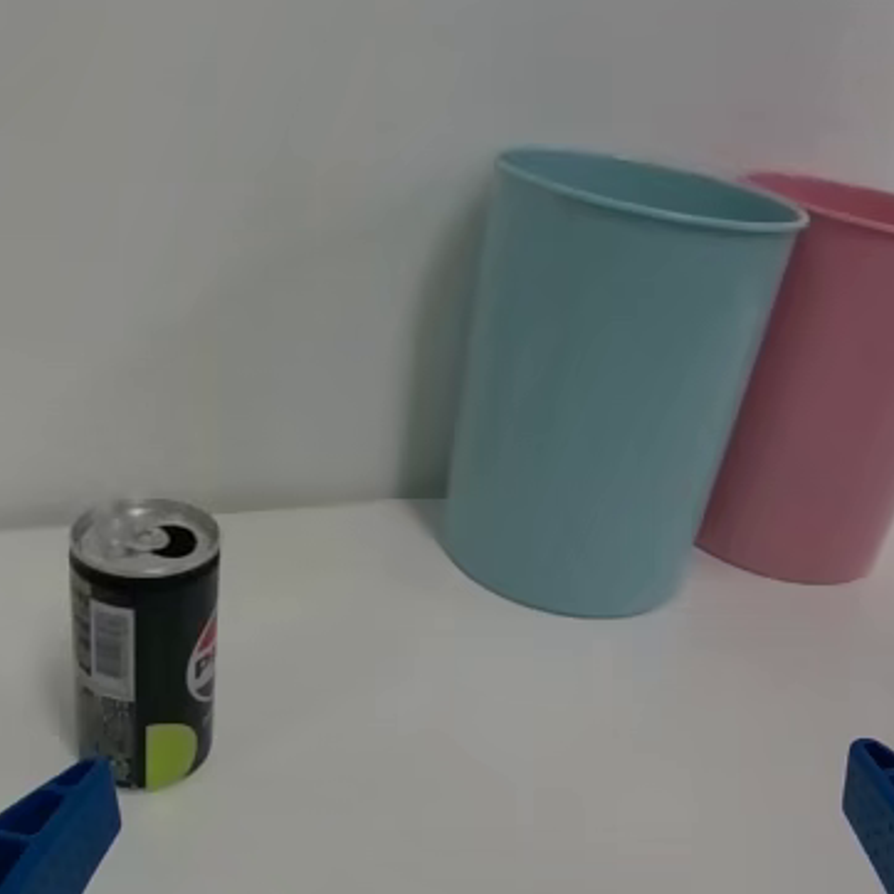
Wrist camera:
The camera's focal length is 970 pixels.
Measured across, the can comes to 50 millimeters.
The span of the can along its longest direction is 111 millimeters.
